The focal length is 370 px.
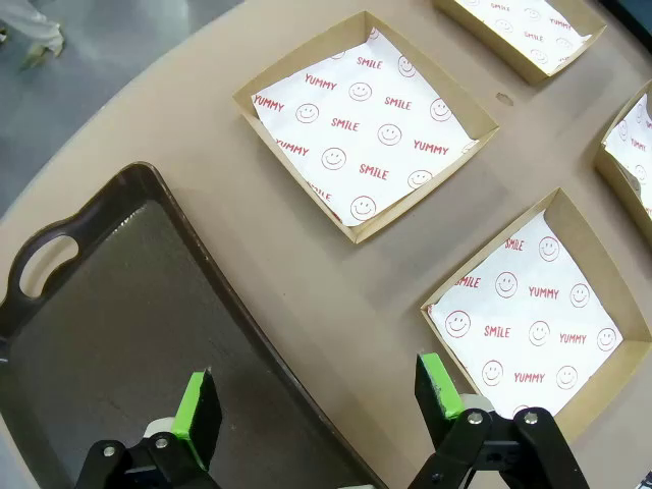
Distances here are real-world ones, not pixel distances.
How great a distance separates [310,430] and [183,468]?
0.167 m

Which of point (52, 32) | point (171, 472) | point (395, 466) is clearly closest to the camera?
point (171, 472)

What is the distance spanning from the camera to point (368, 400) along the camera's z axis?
23.1cm

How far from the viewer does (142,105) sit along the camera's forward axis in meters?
0.290

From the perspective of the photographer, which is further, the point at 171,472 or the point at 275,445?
the point at 275,445

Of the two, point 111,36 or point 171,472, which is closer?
point 171,472

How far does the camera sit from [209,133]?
10.85 inches

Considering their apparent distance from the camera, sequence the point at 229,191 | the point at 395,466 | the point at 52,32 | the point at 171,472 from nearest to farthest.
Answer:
the point at 171,472, the point at 395,466, the point at 229,191, the point at 52,32

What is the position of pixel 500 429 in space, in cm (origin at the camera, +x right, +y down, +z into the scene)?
(5.0, 5.1, 8.8)

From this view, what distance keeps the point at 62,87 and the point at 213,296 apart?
5.391 ft

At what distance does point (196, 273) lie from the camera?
25.2cm

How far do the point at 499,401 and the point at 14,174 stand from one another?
5.977 ft

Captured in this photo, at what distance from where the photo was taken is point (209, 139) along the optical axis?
0.901 ft

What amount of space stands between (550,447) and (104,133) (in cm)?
37.7

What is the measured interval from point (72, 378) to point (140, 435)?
0.264 feet

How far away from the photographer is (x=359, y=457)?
0.204 meters

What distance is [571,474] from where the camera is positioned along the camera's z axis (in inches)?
2.44

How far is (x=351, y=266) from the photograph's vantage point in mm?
248

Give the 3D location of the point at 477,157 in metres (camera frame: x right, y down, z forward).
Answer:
(0.113, -0.068, 0.253)

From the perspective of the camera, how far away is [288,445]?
226 millimetres

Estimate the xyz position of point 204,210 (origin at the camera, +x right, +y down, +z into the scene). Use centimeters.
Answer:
(-9.1, -2.9, 26.4)

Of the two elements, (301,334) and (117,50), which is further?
(117,50)

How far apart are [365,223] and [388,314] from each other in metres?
0.063
